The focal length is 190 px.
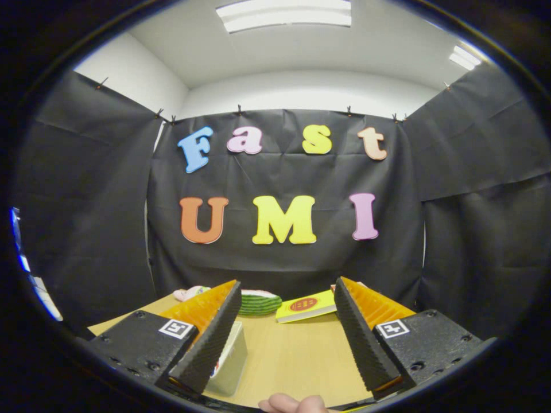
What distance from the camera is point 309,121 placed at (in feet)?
4.459

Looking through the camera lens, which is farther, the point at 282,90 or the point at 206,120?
the point at 282,90

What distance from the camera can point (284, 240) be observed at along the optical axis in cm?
108.6

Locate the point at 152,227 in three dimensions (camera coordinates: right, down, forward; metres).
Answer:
(-0.893, 0.162, 1.154)

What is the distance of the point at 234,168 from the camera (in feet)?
4.153

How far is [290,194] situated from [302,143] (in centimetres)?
46.4

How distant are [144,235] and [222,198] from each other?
0.655 metres

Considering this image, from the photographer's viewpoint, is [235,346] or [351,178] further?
[351,178]

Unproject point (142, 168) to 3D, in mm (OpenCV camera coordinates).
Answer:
(-1001, -335, 1124)

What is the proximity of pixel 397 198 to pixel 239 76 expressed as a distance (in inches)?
117.09

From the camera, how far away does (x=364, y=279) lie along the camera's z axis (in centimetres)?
98.1

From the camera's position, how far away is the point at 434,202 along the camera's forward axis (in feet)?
3.050

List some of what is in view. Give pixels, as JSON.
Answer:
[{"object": "tabletop", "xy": [288, 355]}, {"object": "pale box", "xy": [230, 361]}]

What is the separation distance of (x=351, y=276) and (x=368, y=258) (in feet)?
0.548

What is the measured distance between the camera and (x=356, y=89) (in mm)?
1720

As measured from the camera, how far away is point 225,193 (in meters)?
1.211

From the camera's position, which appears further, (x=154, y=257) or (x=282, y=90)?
(x=282, y=90)

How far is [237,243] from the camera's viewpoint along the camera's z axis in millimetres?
1099
